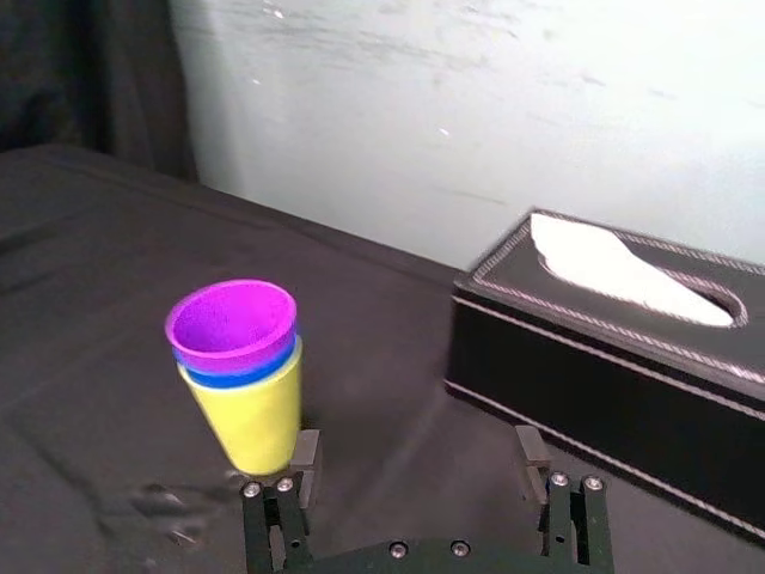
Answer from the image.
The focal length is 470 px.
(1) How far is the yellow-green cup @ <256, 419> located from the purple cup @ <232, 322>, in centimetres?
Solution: ~5.8 cm.
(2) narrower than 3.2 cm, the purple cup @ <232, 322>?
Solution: No.
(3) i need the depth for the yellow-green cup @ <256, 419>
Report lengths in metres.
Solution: ~0.249 m.
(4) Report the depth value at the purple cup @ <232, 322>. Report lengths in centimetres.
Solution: ~27.1 cm.
